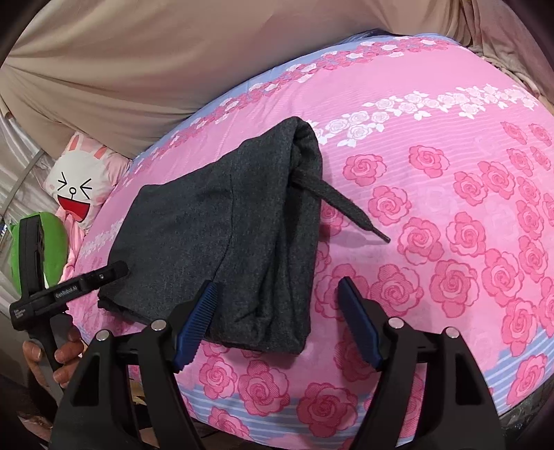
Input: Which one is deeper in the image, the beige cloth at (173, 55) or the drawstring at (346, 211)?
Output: beige cloth
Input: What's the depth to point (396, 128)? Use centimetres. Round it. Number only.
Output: 17
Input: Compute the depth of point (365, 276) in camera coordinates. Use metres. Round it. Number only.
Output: 0.12
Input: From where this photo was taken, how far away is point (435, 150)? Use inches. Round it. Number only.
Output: 5
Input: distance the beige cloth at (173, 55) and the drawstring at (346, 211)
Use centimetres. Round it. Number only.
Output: 55
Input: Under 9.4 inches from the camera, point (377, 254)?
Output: Yes
